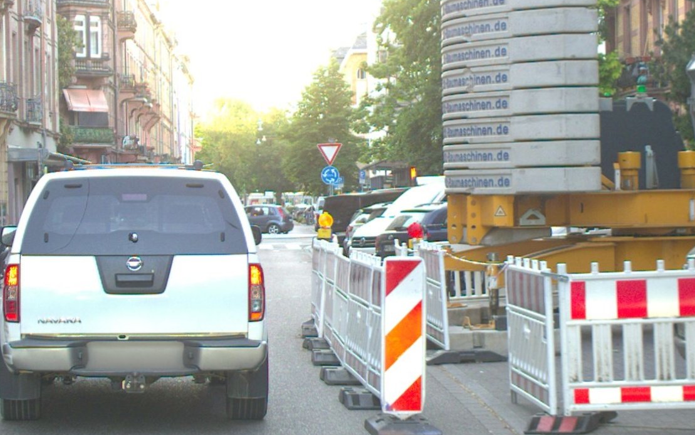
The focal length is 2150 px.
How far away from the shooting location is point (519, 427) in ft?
49.4

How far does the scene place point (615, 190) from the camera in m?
22.2

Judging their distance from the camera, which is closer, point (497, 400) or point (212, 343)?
point (212, 343)

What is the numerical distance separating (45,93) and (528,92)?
50.5m

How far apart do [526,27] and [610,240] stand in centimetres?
251

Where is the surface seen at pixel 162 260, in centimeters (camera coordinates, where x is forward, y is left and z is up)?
(1379, 119, -28)

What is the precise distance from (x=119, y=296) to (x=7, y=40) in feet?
164

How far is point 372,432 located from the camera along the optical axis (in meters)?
14.6

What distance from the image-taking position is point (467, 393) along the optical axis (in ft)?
58.4

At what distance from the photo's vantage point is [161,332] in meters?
13.8

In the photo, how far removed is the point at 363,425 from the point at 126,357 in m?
1.99

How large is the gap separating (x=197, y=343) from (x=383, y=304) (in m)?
3.12

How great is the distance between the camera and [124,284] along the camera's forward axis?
45.1ft

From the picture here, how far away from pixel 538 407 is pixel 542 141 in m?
6.65

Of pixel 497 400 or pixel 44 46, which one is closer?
pixel 497 400

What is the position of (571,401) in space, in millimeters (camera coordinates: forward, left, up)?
(16756, -1733, -1414)

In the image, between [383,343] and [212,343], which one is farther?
[383,343]

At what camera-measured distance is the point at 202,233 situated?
15363mm

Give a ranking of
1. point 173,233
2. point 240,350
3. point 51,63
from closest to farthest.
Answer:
point 240,350 < point 173,233 < point 51,63

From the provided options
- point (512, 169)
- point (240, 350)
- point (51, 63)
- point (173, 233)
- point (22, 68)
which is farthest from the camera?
point (51, 63)

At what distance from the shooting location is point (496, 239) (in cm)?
2334

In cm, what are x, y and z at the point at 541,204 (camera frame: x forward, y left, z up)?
(2325, -209, 14)

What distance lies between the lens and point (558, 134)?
2232 cm
